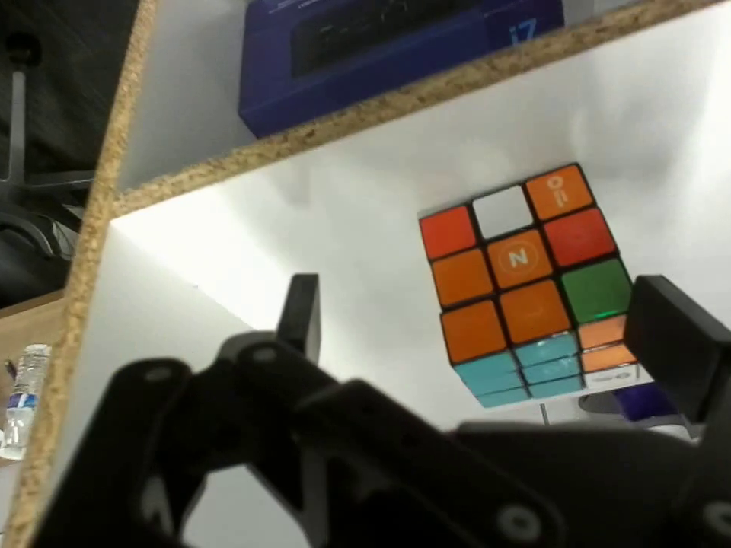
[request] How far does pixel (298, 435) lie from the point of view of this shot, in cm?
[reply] Close to 9.6cm.
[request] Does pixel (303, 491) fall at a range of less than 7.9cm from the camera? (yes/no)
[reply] No.
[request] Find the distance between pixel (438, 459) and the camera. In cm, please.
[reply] Maybe 7.5cm.
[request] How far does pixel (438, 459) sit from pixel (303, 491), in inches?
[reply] Roughly 1.4in.
